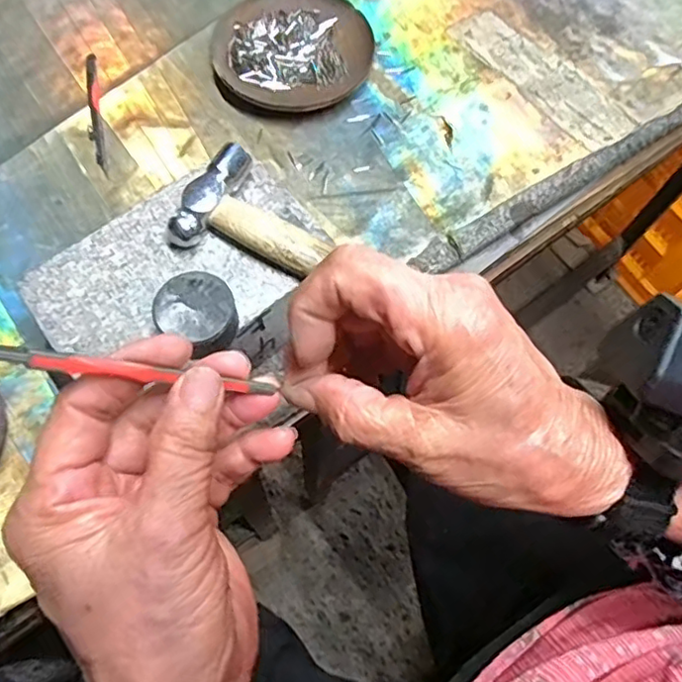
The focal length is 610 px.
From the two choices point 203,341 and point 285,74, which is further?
point 285,74

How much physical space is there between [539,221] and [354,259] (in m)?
0.26

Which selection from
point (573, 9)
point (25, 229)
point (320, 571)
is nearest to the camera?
point (25, 229)

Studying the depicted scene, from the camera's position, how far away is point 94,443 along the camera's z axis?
0.20m

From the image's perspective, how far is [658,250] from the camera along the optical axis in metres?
0.94

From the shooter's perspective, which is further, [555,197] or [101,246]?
[555,197]

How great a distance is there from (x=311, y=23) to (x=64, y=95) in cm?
18.8

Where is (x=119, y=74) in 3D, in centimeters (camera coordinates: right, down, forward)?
(-16.0, -19.2, 43.0)

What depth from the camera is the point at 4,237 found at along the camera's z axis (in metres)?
0.38

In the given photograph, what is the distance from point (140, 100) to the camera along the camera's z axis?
419mm

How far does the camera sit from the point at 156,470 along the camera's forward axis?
0.19 metres

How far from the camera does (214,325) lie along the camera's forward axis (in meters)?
0.28

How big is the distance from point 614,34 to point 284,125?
0.27m

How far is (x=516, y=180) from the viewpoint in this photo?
416 millimetres

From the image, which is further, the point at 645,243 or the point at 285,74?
the point at 645,243

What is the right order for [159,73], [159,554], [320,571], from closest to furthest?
1. [159,554]
2. [159,73]
3. [320,571]

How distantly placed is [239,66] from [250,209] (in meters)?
0.18

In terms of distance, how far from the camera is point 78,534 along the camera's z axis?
185 millimetres

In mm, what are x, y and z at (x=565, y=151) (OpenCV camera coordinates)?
(157, -133, 430)

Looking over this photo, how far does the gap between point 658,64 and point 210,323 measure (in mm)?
407

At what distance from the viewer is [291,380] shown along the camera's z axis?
22.6cm

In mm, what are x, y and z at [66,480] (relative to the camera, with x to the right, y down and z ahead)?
(-86, 44, 190)

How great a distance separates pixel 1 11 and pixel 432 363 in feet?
1.55
